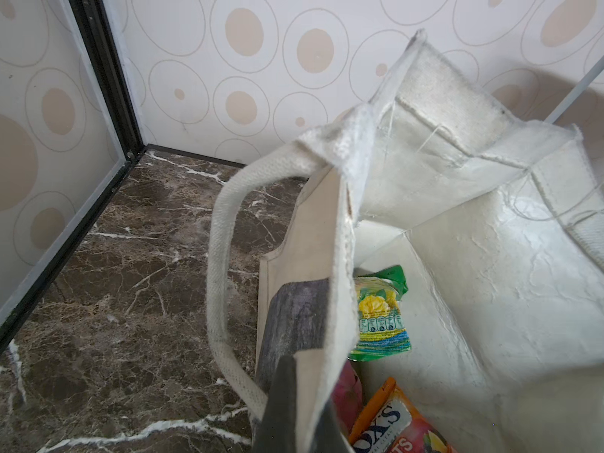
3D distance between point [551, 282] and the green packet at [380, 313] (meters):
0.13
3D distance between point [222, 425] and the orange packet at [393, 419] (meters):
0.17
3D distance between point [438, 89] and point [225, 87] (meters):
0.41
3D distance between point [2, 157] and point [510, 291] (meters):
0.55
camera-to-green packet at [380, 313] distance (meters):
0.25
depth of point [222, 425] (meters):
0.27
